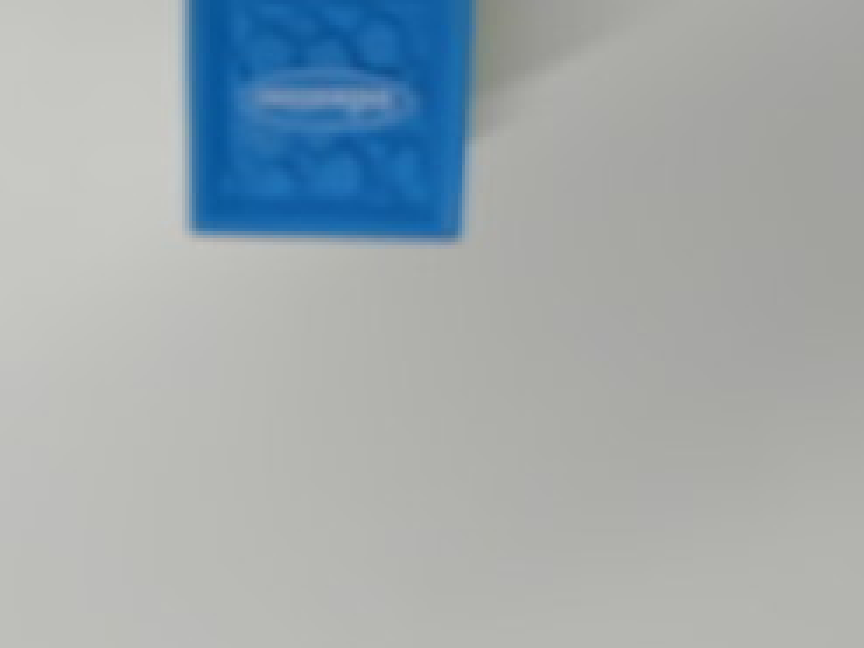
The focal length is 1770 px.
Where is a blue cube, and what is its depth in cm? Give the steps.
Location: (330, 43)
Edges: (194, 82), (467, 89)
Span in the image = √((467 − 194)² + (89 − 82)²) = 273 px
Physical span ≈ 5.1 cm
Depth = focal length × physical span ÷ span in the image = 1770 × 5.1 ÷ 273 = 33.1 cm
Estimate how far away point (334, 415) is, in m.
0.462
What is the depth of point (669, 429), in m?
0.462
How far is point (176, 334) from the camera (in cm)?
45.7
